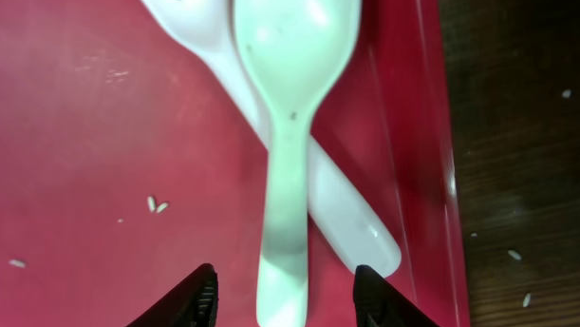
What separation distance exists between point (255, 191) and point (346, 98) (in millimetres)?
49

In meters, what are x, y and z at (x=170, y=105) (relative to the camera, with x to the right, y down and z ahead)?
(-0.043, -0.021, 0.109)

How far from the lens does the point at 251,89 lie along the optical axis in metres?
0.09

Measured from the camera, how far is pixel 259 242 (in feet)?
0.42

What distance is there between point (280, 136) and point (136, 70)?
0.06 m

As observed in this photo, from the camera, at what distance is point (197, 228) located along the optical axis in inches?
5.05

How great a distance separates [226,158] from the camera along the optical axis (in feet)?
0.38

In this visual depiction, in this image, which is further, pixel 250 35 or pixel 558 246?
pixel 558 246

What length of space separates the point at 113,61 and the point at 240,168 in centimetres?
5.7

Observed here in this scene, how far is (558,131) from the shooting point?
0.344 feet

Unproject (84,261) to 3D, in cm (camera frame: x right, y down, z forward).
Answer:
(-9.6, 4.6, 14.0)

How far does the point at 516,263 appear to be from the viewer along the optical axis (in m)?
0.13

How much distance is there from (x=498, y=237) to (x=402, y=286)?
43 millimetres

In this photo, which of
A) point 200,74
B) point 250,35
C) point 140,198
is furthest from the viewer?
point 140,198

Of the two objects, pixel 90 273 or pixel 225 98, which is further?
pixel 90 273

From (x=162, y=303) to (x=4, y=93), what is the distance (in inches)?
4.20

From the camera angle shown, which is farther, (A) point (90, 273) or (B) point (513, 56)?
(A) point (90, 273)

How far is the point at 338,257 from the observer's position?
0.420ft

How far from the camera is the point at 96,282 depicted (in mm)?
145

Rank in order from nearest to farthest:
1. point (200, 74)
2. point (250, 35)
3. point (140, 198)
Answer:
1. point (250, 35)
2. point (200, 74)
3. point (140, 198)

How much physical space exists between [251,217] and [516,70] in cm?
10.5

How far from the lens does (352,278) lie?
5.18 inches

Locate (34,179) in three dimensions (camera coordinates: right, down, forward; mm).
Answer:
(-106, 6, 125)
